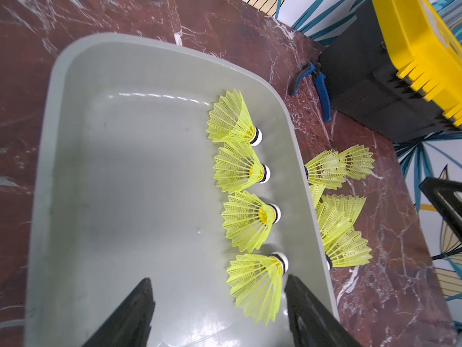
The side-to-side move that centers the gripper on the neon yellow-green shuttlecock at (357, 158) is 10.1 inches right.
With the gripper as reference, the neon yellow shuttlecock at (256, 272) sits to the right.
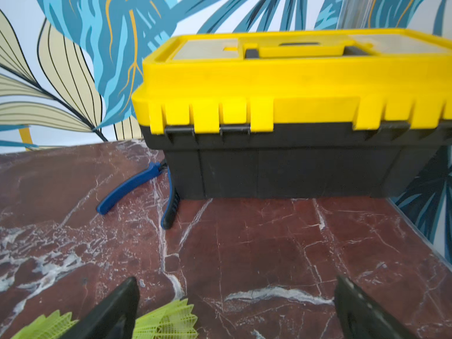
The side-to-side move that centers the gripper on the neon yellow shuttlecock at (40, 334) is 6.3 inches left.
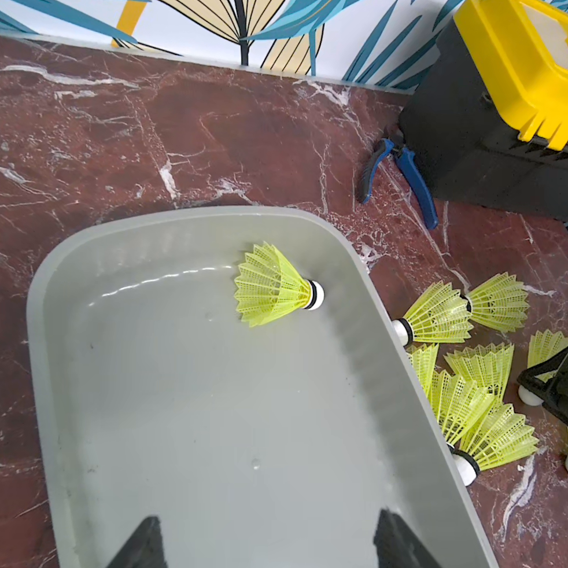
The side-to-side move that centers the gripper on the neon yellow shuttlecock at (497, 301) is 10.0 inches right.
